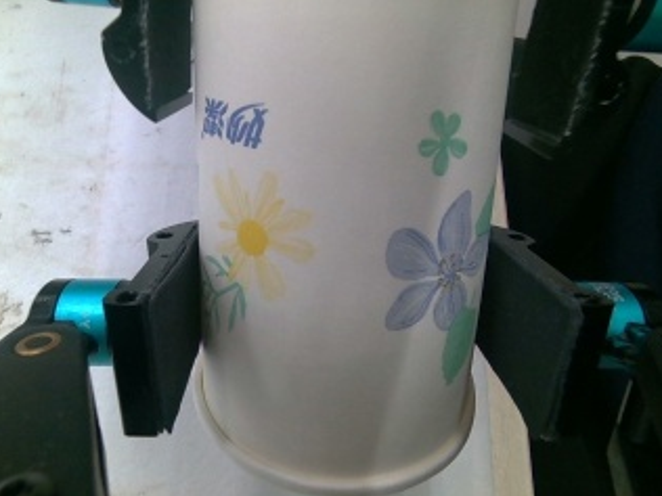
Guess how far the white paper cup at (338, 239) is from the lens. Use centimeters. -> About 6.1 centimetres
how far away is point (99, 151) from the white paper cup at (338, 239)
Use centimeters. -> About 15.2 centimetres
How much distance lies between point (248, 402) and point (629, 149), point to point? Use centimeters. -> About 29.4 centimetres
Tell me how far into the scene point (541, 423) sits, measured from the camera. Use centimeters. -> About 7.2 centimetres
